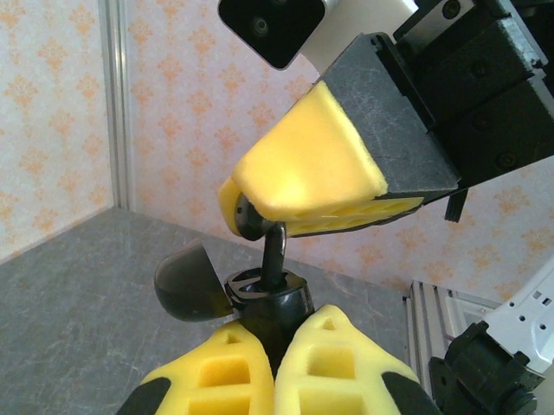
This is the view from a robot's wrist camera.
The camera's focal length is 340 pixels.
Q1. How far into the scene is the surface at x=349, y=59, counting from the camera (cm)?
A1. It's roughly 10.0cm from the lens.

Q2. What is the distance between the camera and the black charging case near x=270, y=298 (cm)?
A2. 8.5cm or so.

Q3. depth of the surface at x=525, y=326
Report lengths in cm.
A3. About 35.6cm from the camera.

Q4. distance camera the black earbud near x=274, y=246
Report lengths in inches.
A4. The depth is 3.7in.

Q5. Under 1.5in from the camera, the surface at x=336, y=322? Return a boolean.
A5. false

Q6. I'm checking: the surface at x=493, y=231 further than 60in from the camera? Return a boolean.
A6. false

